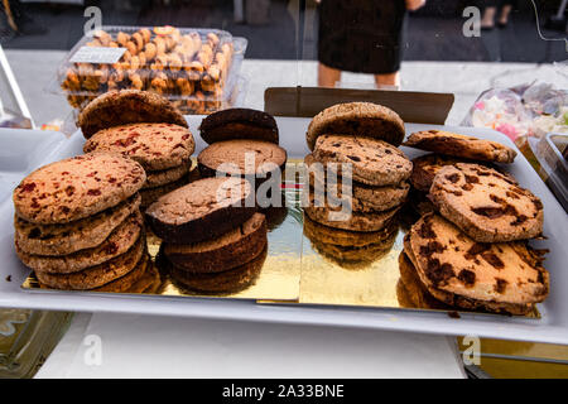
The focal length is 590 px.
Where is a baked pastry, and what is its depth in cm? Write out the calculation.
Position in the image: (475, 269)
Edges: (404, 243), (547, 294)
Size in the image = √((547 − 404)² + (294 − 243)²) = 152 px
Actual size ≈ 11.7 cm
Distance from the camera = focal length × actual size ÷ size in the image = 590 × 11.7 ÷ 152 = 45.4 cm
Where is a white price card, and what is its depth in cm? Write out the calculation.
Position in the image: (97, 54)
Edges: (71, 58), (125, 51)
Size in the image = √((125 − 71)² + (58 − 51)²) = 54 px
Actual size ≈ 6.2 cm
Distance from the camera = focal length × actual size ÷ size in the image = 590 × 6.2 ÷ 54 = 67.7 cm
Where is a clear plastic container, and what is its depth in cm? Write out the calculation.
Position in the image: (154, 65)
Edges: (61, 65), (240, 65)
Size in the image = 240 − 61 = 179 px
Actual size ≈ 20.2 cm
Distance from the camera = focal length × actual size ÷ size in the image = 590 × 20.2 ÷ 179 = 66.6 cm
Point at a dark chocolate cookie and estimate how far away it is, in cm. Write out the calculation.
Position in the image: (239, 125)
Edges: (200, 126), (277, 125)
Size in the image = √((277 − 200)² + (126 − 125)²) = 77 px
Actual size ≈ 7.6 cm
Distance from the camera = focal length × actual size ÷ size in the image = 590 × 7.6 ÷ 77 = 58.2 cm
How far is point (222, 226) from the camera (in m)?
0.47
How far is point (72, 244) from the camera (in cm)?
44.7
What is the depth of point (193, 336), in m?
0.45
